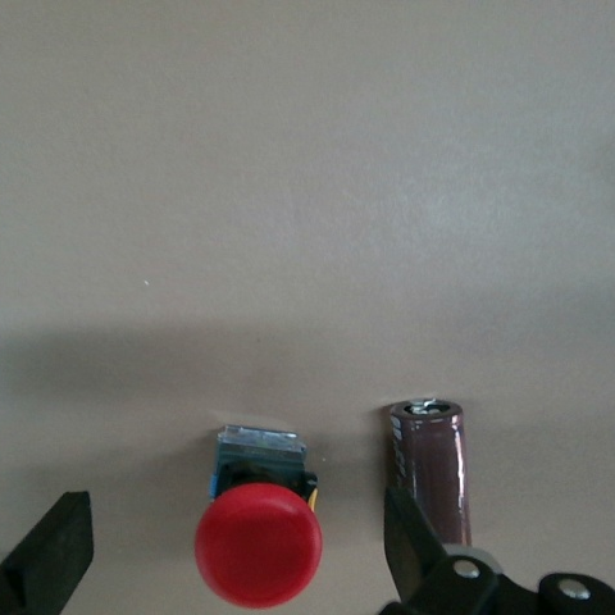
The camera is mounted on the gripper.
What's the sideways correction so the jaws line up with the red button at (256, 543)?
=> From here, 0.6 centimeters right.
